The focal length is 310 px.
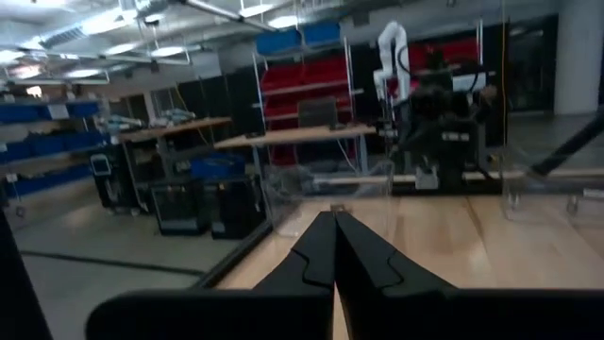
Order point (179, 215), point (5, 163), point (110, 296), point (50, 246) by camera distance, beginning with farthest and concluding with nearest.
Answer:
point (5, 163) > point (50, 246) > point (179, 215) > point (110, 296)

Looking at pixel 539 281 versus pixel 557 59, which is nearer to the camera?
pixel 539 281

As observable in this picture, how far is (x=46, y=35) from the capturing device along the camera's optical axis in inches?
165.53

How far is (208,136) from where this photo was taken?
423.8 centimetres

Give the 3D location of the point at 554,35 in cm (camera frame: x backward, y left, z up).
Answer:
(-404.0, -334.5, 183.5)

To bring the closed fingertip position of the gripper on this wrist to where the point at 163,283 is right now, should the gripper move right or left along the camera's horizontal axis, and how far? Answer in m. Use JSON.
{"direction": "left", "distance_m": 0.974}

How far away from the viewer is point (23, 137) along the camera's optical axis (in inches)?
143.53

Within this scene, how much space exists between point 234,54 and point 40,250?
3404 mm

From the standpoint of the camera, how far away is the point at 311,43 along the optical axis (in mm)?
3677

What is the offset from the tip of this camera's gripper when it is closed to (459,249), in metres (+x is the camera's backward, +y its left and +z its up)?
(-0.366, -0.232, -0.101)

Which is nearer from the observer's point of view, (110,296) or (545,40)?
(110,296)

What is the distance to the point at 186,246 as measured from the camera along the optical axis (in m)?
2.627

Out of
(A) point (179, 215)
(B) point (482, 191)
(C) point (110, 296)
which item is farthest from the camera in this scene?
(A) point (179, 215)

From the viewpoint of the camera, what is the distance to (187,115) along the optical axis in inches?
172.13

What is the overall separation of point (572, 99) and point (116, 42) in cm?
663.2

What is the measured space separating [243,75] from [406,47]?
8.331 feet

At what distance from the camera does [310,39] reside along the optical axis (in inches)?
144.58

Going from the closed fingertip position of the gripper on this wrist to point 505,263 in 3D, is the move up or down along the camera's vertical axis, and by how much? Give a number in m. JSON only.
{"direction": "down", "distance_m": 0.107}

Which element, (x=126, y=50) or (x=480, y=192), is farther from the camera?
(x=126, y=50)

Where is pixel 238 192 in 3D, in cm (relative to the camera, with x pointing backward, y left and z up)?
(-256.6, 55.2, -16.3)

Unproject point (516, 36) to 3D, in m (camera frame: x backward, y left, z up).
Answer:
(-4.124, -2.902, 1.861)

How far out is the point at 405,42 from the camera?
2.424 m

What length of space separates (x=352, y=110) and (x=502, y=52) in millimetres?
1873

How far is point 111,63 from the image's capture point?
4.939m

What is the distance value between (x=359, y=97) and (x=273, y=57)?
47.98 inches

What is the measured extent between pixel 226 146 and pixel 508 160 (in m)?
3.078

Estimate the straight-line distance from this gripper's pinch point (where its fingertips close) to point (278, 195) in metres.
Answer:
0.493
